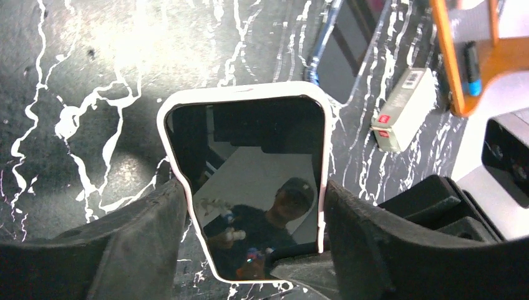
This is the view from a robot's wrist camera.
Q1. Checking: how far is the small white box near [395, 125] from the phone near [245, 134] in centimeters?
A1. 30

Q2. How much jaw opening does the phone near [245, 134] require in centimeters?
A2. 7

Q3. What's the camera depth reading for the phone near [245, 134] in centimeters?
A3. 12

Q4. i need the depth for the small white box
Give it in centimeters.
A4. 35

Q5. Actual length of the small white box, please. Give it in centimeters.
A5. 13

